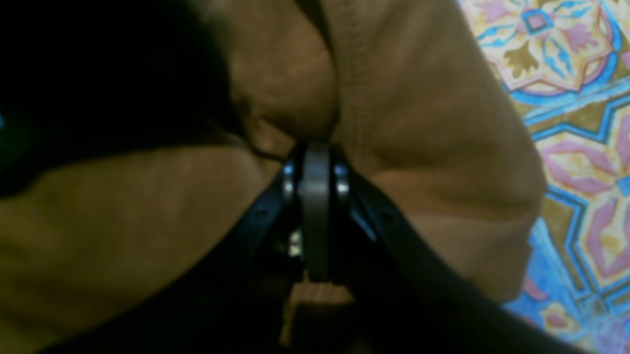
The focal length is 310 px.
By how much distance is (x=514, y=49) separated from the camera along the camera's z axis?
15.2 centimetres

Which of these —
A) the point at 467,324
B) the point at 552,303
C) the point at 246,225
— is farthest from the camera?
the point at 552,303

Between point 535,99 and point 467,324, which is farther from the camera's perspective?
point 535,99

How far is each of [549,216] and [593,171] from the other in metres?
0.031

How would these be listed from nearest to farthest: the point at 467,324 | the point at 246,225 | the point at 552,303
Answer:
the point at 467,324 → the point at 246,225 → the point at 552,303

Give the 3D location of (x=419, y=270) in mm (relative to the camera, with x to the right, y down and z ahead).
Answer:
(22, 19, 63)

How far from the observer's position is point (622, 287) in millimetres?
124

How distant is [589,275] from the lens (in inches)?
4.94

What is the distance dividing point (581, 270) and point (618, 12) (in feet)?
0.442

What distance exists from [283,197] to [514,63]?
13.6 cm

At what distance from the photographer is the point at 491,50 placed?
0.500 feet

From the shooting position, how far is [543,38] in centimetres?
15.3

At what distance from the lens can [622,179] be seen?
0.444 ft

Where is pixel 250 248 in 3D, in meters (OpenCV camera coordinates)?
(-0.015, 0.016, 0.070)

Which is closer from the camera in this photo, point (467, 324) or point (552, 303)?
point (467, 324)

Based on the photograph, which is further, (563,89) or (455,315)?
(563,89)

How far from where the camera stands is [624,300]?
0.123 metres

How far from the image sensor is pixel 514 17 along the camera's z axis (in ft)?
0.513

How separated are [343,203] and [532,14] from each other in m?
0.151

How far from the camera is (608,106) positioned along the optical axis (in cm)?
14.4

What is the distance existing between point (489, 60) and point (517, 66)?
1.4cm

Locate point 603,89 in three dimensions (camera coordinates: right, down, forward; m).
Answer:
(0.138, -0.042, 0.146)

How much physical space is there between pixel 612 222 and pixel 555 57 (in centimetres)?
8.1
